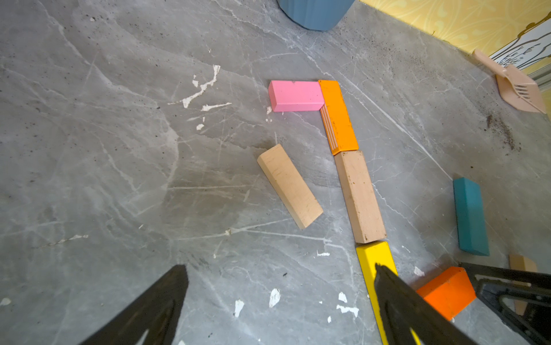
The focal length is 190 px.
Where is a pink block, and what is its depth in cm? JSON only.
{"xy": [293, 96], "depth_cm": 21.0}
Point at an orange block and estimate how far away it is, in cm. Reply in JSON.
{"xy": [448, 292], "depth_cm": 19.8}
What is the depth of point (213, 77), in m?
0.203
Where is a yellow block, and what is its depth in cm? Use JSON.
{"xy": [341, 137], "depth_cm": 21.5}
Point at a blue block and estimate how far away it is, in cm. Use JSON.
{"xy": [469, 211], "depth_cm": 24.5}
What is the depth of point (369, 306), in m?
0.183
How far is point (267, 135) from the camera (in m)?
0.204
